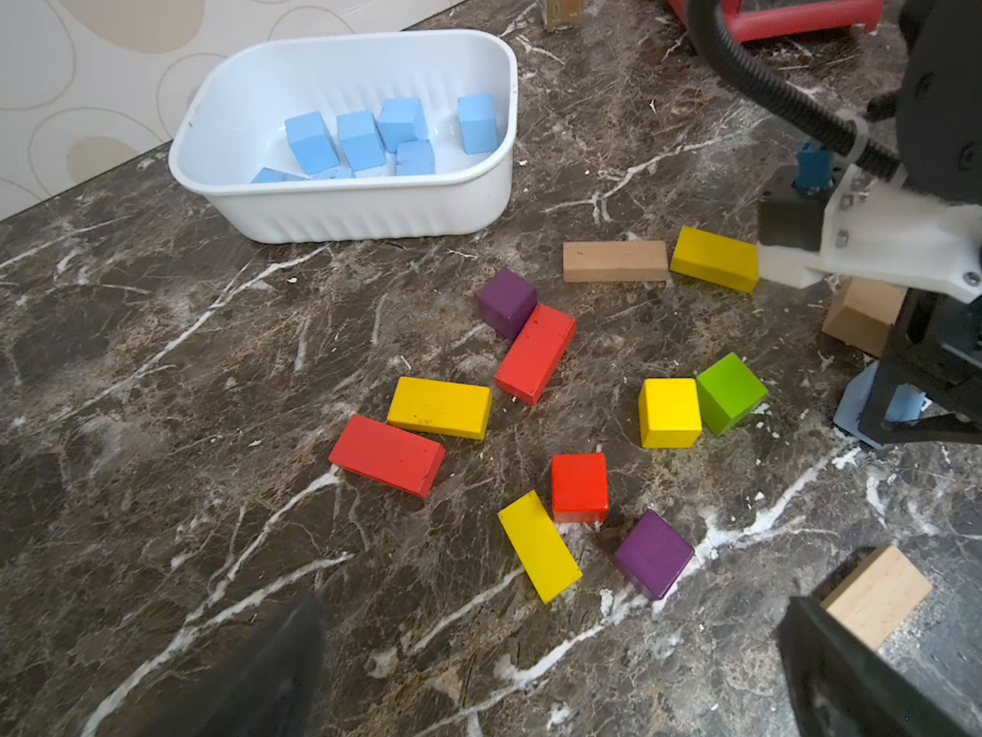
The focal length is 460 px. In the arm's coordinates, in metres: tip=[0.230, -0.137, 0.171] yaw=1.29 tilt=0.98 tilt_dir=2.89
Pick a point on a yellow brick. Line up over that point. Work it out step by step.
Yellow brick: pixel (710, 256)
Spot straight below the gripper: (568, 628)
Offset right in the picture ≈ 0.106 m
Offset up in the picture ≈ 0.216 m
Picture right, in the arm's axes = (cos(yaw), sin(yaw)) = (cos(1.29), sin(1.29)) = (0.277, 0.961)
Picture up, in the arm's axes = (-sin(yaw), cos(yaw)) = (-0.961, 0.277)
Move = offset right × picture right + offset up × picture up = 0.106 × (0.277, 0.961) + 0.216 × (-0.961, 0.277) = (-0.178, 0.162) m
New position = tip + move = (0.230, -0.137) + (-0.178, 0.162) = (0.052, 0.025) m
Length of the move = √((-0.178)² + 0.162²) = 0.241 m
Lined up already (within 0.02 m)? 0.241 ≥ 0.02, so no
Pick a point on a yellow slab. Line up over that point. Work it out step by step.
Yellow slab: pixel (532, 533)
Spot straight below the gripper: (568, 628)
Offset right in the picture ≈ -0.019 m
Offset up in the picture ≈ 0.043 m
Picture right, in the arm's axes = (cos(yaw), sin(yaw)) = (cos(1.29), sin(1.29)) = (0.277, 0.961)
Picture up, in the arm's axes = (-sin(yaw), cos(yaw)) = (-0.961, 0.277)
Move = offset right × picture right + offset up × picture up = -0.019 × (0.277, 0.961) + 0.043 × (-0.961, 0.277) = (-0.047, -0.006) m
New position = tip + move = (0.230, -0.137) + (-0.047, -0.006) = (0.183, -0.143) m
Length of the move = √((-0.047)² + (-0.006)²) = 0.047 m
Lined up already (within 0.02 m)? 0.047 ≥ 0.02, so no
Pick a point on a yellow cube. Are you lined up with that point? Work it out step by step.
Yellow cube: pixel (669, 396)
Spot straight below the gripper: (568, 628)
Offset right in the picture ≈ 0.061 m
Offset up in the picture ≈ 0.108 m
Picture right, in the arm's axes = (cos(yaw), sin(yaw)) = (cos(1.29), sin(1.29)) = (0.277, 0.961)
Picture up, in the arm's axes = (-sin(yaw), cos(yaw)) = (-0.961, 0.277)
Move = offset right × picture right + offset up × picture up = 0.061 × (0.277, 0.961) + 0.108 × (-0.961, 0.277) = (-0.087, 0.089) m
New position = tip + move = (0.230, -0.137) + (-0.087, 0.089) = (0.143, -0.048) m
Length of the move = √((-0.087)² + 0.089²) = 0.124 m
Lined up (within 0.02 m)? 0.124 ≥ 0.02, so no
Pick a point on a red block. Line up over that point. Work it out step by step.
Red block: pixel (382, 453)
Spot straight below the gripper: (568, 628)
Offset right in the picture ≈ -0.108 m
Offset up in the picture ≈ 0.084 m
Picture right, in the arm's axes = (cos(yaw), sin(yaw)) = (cos(1.29), sin(1.29)) = (0.277, 0.961)
Picture up, in the arm's axes = (-sin(yaw), cos(yaw)) = (-0.961, 0.277)
Move = offset right × picture right + offset up × picture up = -0.108 × (0.277, 0.961) + 0.084 × (-0.961, 0.277) = (-0.111, -0.081) m
New position = tip + move = (0.230, -0.137) + (-0.111, -0.081) = (0.119, -0.218) m
Length of the move = √((-0.111)² + (-0.081)²) = 0.137 m
Lined up already (within 0.02 m)? 0.137 ≥ 0.02, so no
